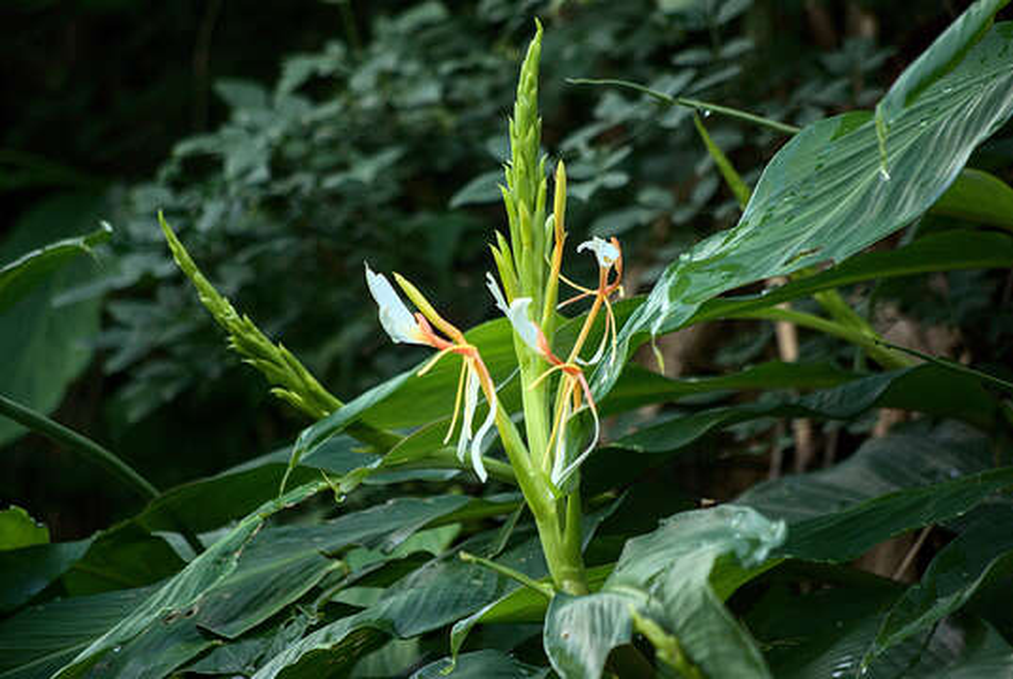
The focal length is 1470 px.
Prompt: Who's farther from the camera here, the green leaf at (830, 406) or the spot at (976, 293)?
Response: the spot at (976, 293)

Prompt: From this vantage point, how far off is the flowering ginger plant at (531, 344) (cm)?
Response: It's about 39.9 cm away.

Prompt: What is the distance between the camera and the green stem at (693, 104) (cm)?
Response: Around 51.2 cm.

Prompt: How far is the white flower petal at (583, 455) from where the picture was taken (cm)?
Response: 40.5 cm.

